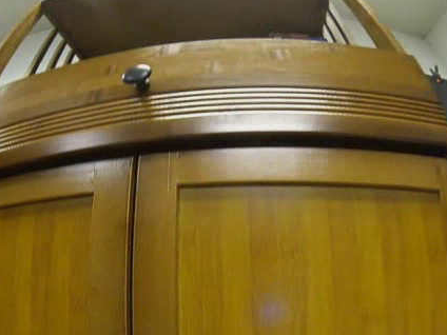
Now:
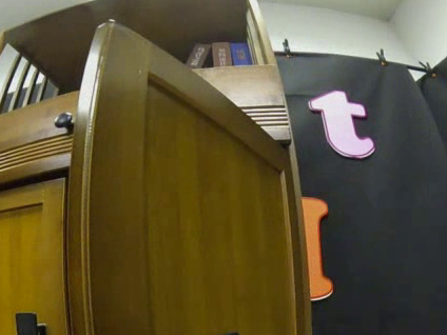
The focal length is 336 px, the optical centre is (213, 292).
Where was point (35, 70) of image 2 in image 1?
[70, 49]
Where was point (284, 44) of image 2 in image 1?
hidden
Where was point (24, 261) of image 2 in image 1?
[58, 282]
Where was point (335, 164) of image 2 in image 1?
hidden
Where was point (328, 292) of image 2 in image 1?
hidden
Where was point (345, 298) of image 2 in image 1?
hidden
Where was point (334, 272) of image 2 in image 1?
hidden
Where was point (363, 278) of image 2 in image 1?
hidden
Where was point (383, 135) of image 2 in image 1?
out of view
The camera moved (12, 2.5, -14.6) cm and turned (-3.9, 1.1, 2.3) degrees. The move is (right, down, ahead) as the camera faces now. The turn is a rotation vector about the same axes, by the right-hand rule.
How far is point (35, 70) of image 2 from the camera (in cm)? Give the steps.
In image 1: (70, 49)
Lens distortion: too large to triangulate
Depth by eye ≈ 65.6 cm
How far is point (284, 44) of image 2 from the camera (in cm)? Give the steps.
In image 1: hidden, so can't triangulate
Depth by eye ≈ 94.5 cm
